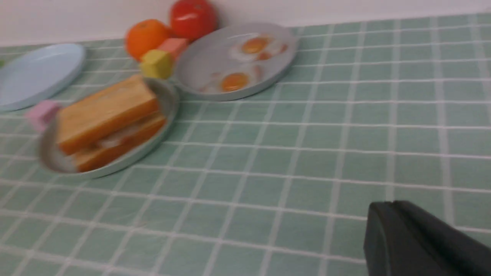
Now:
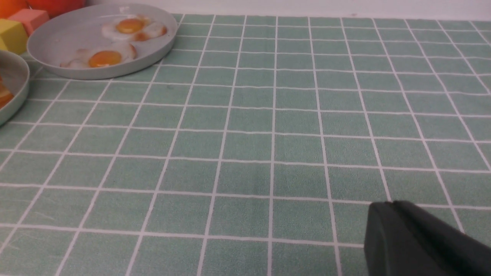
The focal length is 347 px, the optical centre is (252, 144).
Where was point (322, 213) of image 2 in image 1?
hidden
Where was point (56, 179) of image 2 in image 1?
[201, 194]
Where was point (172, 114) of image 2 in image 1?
[293, 132]
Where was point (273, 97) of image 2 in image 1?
[393, 113]
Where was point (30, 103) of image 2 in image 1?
[178, 124]
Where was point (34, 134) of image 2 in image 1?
[182, 152]
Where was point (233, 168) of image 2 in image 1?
[351, 190]
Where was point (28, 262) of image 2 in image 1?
[185, 264]
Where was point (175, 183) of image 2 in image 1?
[297, 203]
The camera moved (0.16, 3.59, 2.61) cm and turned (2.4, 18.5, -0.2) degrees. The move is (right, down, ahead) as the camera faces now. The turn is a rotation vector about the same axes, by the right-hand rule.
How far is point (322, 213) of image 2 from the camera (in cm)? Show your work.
Same point in image 1: hidden, so can't triangulate
Depth ≈ 27.7 cm
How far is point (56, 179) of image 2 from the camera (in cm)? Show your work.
Same point in image 1: (201, 194)
Lens distortion: small
Corrected for the turn = (201, 194) rotated by (-2.4, -18.5, 0.2) degrees = (75, 215)
Shift in y = 215 - 179 = 36 px
Pixels from centre = 215 - 144 = 71 px
Depth = (focal length × move down - pixels from centre × move ahead) / shift = (347 × 3.59 - 71 × 2.61) / 36 = (1245.73 - 185.31) / 36 = 1060.42 / 36 = 29.5 cm
